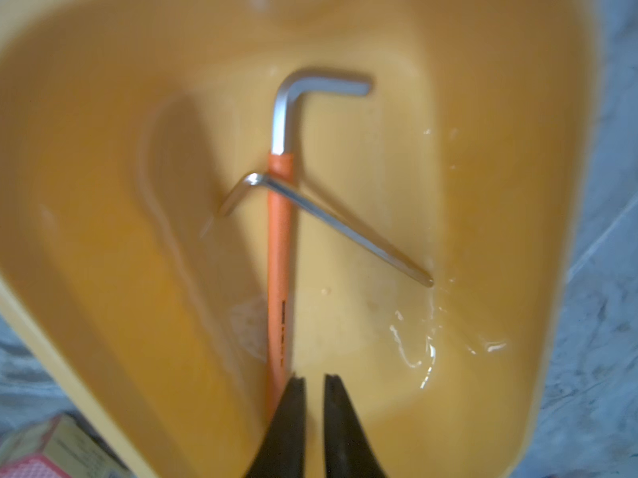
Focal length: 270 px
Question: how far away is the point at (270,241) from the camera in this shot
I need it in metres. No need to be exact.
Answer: Approximately 0.13m

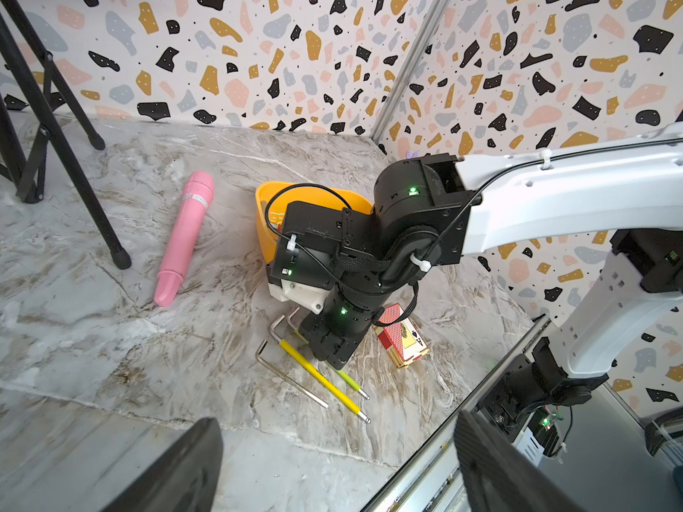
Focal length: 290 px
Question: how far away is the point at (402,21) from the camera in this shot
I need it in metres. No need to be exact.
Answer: Approximately 0.75m

